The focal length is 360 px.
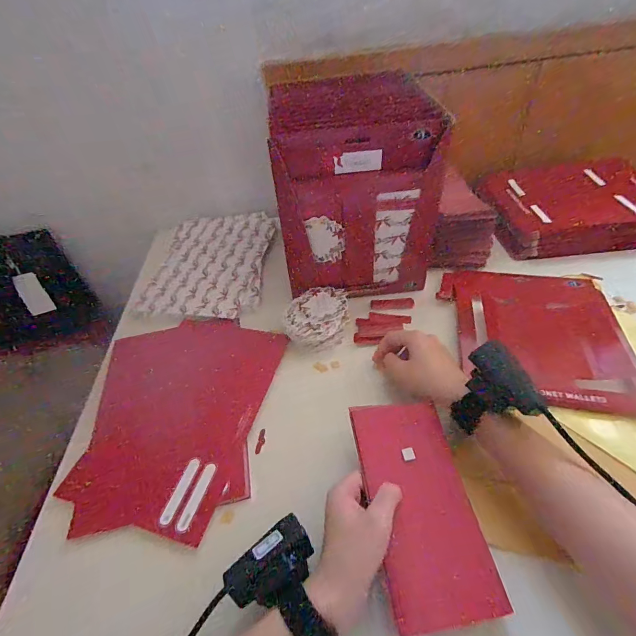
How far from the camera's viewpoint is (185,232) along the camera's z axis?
69.3 cm

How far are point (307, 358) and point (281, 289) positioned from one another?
143 millimetres

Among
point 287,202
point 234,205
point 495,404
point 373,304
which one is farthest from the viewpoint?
point 234,205

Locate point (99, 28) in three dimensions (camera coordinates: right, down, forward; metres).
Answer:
(-0.322, -0.427, 0.537)

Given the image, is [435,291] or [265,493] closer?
[265,493]

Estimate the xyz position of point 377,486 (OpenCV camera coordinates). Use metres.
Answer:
(0.053, 0.151, 0.327)

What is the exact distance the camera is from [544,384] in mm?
412

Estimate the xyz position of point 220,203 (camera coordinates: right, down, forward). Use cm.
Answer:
(-20.1, -23.5, 75.0)

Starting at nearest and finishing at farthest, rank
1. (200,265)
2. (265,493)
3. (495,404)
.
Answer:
1. (495,404)
2. (265,493)
3. (200,265)

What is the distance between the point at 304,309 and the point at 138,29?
509 mm

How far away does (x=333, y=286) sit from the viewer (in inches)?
20.75

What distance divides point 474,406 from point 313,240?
0.901 ft

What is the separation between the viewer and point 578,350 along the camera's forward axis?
42.8cm

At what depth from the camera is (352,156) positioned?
16.57 inches

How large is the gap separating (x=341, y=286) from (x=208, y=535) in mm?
338

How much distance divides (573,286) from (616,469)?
266 millimetres

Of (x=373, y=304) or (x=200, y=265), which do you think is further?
(x=200, y=265)

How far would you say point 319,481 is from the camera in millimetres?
392

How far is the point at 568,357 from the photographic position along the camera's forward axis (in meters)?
0.426

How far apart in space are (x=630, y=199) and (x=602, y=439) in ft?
1.489

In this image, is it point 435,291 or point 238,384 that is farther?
point 435,291

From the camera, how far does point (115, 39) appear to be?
0.556m

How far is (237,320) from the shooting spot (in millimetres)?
529
